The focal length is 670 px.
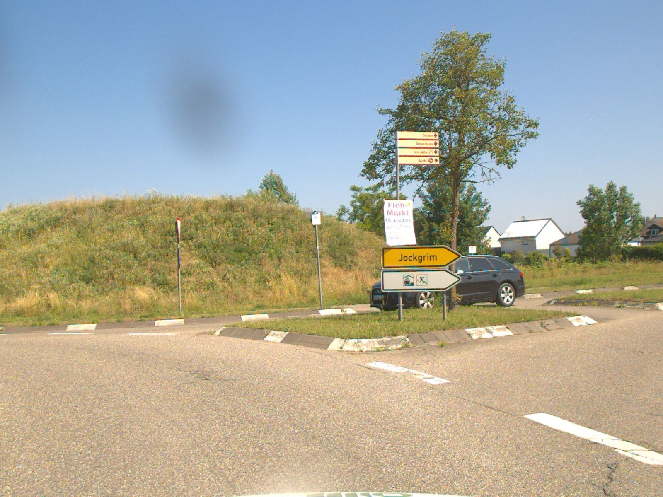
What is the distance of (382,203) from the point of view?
5182cm

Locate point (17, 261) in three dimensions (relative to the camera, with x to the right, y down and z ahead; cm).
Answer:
(-1316, 50, 2791)

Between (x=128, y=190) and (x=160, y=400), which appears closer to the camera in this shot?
(x=160, y=400)

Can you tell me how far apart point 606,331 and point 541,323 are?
114 cm

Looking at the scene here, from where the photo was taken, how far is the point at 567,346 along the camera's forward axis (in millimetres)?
10190

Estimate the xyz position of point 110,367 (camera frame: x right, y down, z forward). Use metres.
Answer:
(-2.87, 1.48, 8.67)

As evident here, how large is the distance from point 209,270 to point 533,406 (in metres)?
21.1

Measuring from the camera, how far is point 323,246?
29622mm

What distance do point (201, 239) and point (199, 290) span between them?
3.60 metres

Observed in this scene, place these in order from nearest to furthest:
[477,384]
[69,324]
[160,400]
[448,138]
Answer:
1. [160,400]
2. [477,384]
3. [448,138]
4. [69,324]

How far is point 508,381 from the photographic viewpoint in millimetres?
7662

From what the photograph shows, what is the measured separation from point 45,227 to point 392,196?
3072 centimetres

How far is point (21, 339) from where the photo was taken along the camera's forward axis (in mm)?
14464

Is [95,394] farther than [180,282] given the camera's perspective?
No

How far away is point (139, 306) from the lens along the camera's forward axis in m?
23.4

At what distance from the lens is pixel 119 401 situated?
261 inches

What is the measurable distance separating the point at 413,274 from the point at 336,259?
16.5 metres

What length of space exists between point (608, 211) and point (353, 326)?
39.4m

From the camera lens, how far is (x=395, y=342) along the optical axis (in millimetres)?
10432

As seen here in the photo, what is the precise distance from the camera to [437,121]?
13.8 m

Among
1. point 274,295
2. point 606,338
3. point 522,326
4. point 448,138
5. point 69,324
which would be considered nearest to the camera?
point 606,338

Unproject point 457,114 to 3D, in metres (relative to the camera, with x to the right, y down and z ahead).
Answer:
(2.53, -2.58, 13.49)

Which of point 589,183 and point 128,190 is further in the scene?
point 589,183
